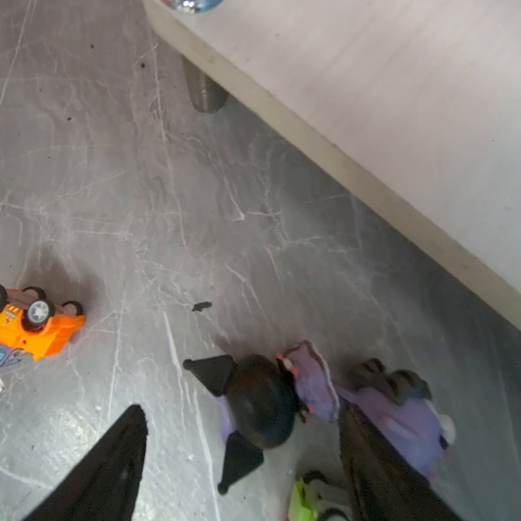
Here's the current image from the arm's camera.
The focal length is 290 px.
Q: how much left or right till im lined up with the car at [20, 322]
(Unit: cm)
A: left: 9.8 centimeters
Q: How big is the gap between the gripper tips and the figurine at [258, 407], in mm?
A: 29 millimeters
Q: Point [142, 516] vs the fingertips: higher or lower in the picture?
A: lower
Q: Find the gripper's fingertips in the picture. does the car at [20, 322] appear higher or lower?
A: higher
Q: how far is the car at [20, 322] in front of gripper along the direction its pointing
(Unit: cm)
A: 4.3 centimeters
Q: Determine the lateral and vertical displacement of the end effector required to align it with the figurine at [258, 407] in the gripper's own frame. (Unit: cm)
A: right: 0.8 centimeters, down: 2.0 centimeters
